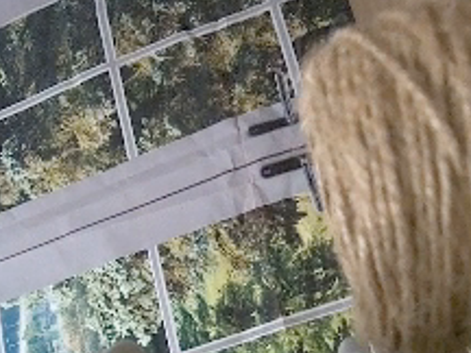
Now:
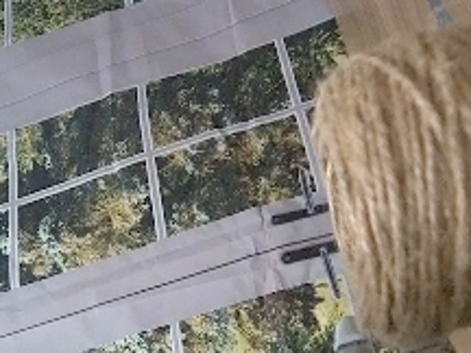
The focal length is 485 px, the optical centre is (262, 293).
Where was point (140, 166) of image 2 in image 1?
[104, 78]
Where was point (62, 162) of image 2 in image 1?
[18, 78]
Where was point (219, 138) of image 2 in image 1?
[187, 41]
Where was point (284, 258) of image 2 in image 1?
[263, 172]
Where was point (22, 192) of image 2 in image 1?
out of view
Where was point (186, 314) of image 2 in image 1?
[164, 237]
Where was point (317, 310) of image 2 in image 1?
[300, 225]
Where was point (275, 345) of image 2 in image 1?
[259, 264]
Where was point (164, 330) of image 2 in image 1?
[142, 254]
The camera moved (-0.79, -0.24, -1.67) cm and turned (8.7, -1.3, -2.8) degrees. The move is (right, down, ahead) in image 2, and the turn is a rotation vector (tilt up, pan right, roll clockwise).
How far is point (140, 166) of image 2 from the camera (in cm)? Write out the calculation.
Match in image 1: (104, 78)
Lens distortion: small, but non-square pixels can throw off triangulation
Depth by eye ≈ 63.2 cm
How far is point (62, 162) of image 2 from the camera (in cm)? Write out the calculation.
Match in image 1: (18, 78)
Lens distortion: small, but non-square pixels can throw off triangulation
Depth by eye ≈ 66.3 cm
